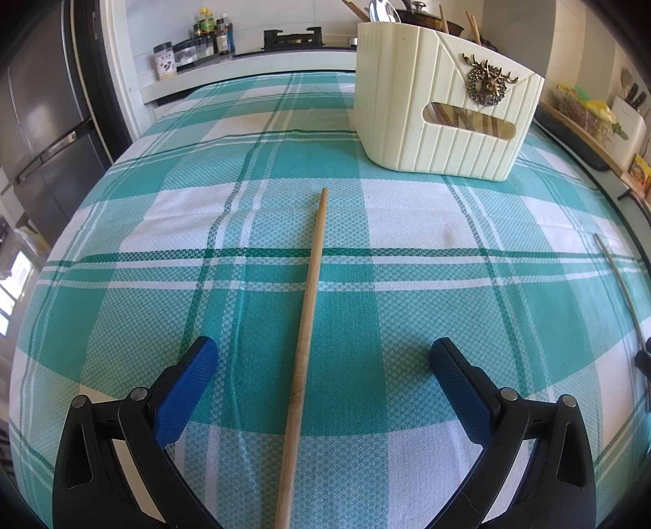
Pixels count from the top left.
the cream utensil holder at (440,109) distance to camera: 147 millimeters
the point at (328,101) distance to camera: 311 millimeters
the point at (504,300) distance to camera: 123 millimeters
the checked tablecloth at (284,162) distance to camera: 202 millimeters
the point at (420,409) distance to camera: 93 millimeters
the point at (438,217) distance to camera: 163 millimeters
